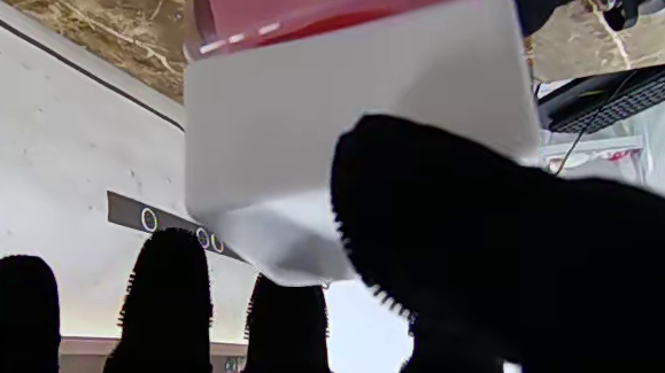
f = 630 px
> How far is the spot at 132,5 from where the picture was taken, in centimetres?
Roughly 64.4 centimetres.
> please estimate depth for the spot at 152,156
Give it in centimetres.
Looks like 76.2 centimetres.
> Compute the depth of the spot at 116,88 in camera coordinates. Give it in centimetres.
I'd estimate 75.2 centimetres.
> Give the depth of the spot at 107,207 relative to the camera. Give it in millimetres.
It's roughly 657 millimetres from the lens.
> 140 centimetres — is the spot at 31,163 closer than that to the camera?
Yes
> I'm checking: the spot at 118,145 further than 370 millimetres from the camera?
Yes
